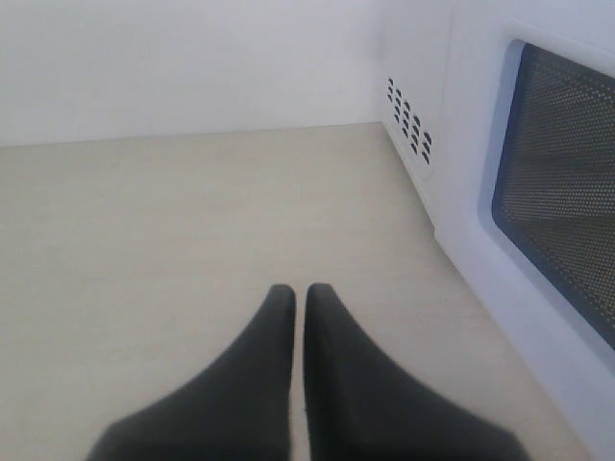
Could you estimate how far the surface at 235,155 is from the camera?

roughly 60.2 centimetres

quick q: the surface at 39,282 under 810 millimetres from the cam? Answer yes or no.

yes

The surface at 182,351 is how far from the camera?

roughly 34.2 centimetres

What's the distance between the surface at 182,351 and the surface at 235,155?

roughly 31.2 centimetres

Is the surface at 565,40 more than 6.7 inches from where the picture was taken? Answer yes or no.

yes

